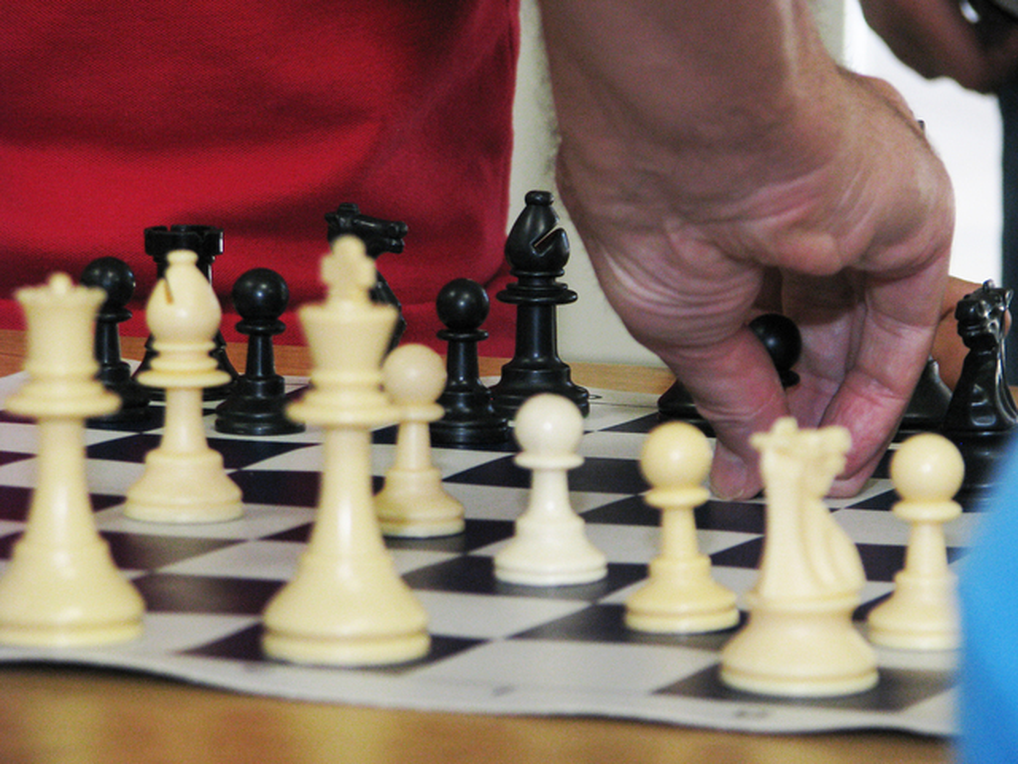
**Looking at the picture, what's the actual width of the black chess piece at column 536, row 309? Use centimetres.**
2.8 cm, roughly.

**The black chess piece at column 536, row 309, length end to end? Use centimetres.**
That's around 8.2 cm.

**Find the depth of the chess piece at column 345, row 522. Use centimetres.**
The depth is 45.7 cm.

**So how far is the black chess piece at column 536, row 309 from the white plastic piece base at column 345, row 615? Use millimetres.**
333 mm

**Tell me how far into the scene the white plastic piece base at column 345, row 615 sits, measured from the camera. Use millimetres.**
Its depth is about 445 mm.

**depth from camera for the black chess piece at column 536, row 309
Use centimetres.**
The camera is 76.6 cm from the black chess piece at column 536, row 309.

